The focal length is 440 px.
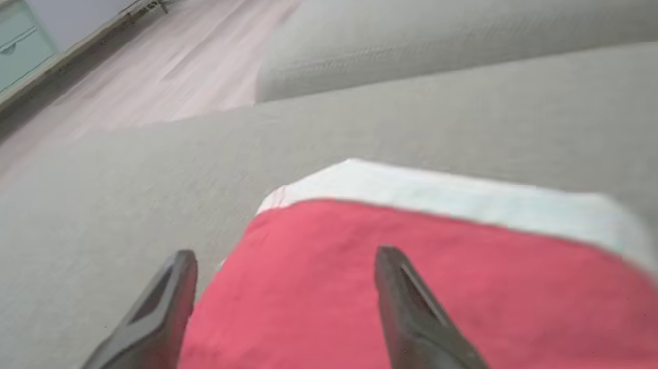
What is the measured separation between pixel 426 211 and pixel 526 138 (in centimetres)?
11.8

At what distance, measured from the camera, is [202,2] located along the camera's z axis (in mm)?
2920

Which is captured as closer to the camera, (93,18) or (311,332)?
(311,332)

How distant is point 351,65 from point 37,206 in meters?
0.371

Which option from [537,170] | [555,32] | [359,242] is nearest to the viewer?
[359,242]

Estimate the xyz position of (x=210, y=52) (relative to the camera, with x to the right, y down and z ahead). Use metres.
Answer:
(-0.521, -0.581, 1.957)

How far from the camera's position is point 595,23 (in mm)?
450

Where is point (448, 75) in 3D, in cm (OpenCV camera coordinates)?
(8.7, -8.0, 34.9)

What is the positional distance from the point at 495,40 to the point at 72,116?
1893mm

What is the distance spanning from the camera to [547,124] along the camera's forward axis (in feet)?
0.821

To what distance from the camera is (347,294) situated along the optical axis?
14.1 centimetres

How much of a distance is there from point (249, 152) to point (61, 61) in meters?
2.418

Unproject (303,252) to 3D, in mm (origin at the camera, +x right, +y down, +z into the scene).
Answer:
(-9, 24, 152)

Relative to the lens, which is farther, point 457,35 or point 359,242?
point 457,35

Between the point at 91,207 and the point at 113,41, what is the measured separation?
3.004 meters

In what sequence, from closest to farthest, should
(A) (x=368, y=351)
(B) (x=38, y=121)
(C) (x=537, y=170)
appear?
(A) (x=368, y=351) < (C) (x=537, y=170) < (B) (x=38, y=121)

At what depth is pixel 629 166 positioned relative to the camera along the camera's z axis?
206 millimetres

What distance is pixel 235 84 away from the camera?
1539 mm

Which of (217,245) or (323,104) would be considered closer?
(217,245)

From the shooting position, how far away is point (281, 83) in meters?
0.580

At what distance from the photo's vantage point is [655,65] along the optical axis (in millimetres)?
277

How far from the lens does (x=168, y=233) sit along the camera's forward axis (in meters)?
0.270

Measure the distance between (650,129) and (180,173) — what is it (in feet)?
0.940
